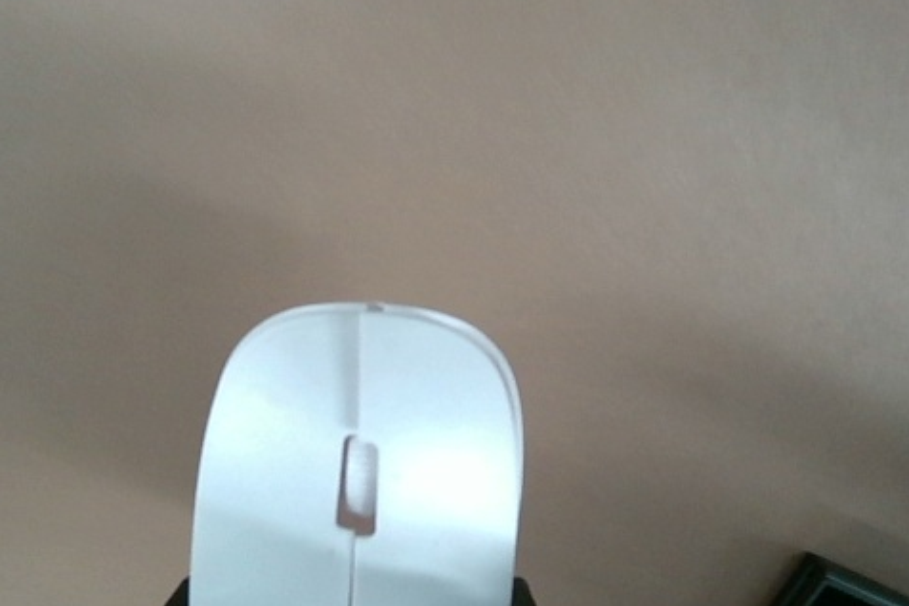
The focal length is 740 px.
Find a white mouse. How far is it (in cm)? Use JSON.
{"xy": [358, 507], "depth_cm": 12.5}
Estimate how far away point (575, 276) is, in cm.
25.1
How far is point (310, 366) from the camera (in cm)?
12.5
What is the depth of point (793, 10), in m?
0.223
